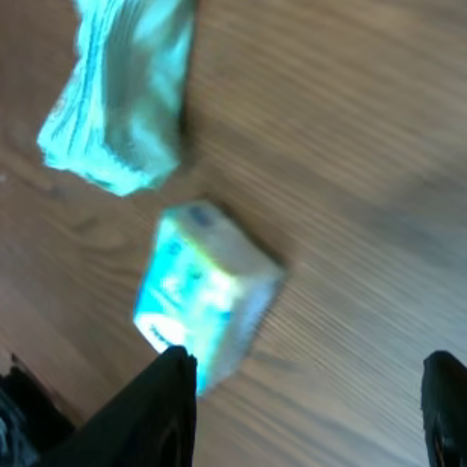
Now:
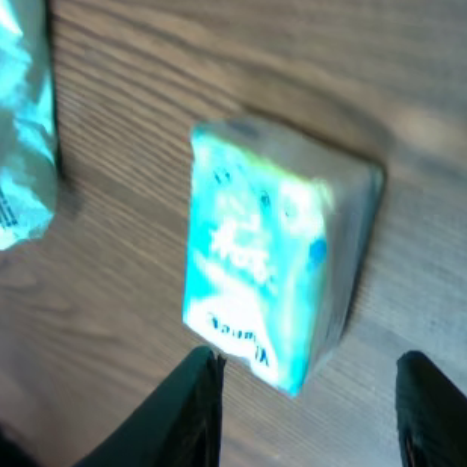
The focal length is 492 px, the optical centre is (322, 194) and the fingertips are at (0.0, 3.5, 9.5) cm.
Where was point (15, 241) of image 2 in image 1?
[136, 188]
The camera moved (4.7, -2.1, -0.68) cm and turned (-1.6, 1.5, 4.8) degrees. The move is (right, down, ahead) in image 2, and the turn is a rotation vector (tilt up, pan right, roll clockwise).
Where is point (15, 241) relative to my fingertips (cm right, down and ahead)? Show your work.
Same point in image 1: (136, 188)
Lens distortion: small
Corrected for the turn = (136, 188) rotated by (1.6, -1.5, -4.8) degrees = (121, 190)
Shift in x = 121 - 15 = 106 px
Pixels from centre = 121 - 322 = -201 px
Depth = (focal length * move right - pixels from centre * move ahead) / shift = (492 * 4.7 - (-201) * (-0.68)) / 106 = (2312.4 - 136.68) / 106 = 2175.72 / 106 = 20.5 cm
Right of the camera = (x - centre x) * depth / focal length = (15 - 322) * 20.5 / 492 = -12.8 cm
Down from the camera = (y - centre y) * depth / focal length = (241 - 194) * 20.5 / 492 = 2.0 cm
Offset = (right, down, depth) - fingertips = (-12.8, 2.0, 20.5) - (0.0, 3.5, 9.5) = (-12.8, -1.5, 11.0) cm
Between the fingers? no
